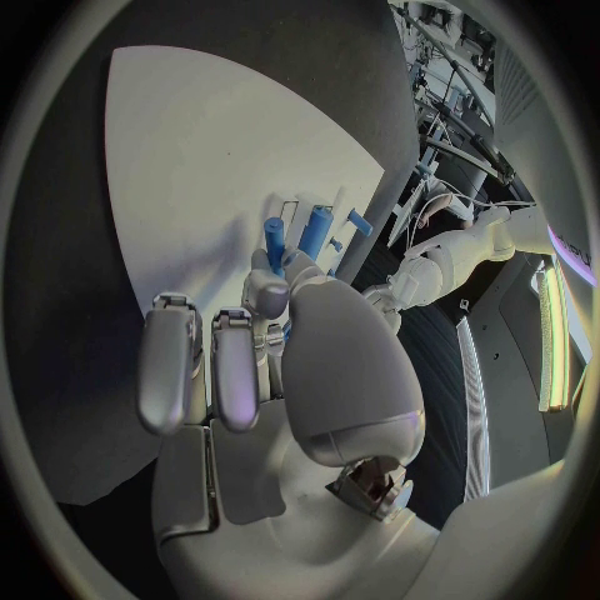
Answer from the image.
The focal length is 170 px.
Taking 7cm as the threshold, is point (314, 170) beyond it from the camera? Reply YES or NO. YES
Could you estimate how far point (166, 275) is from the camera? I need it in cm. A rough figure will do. 9
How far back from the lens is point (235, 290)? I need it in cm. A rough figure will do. 16
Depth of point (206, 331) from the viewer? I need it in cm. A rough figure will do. 16
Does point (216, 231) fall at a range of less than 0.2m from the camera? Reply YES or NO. YES
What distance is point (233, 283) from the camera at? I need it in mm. 156
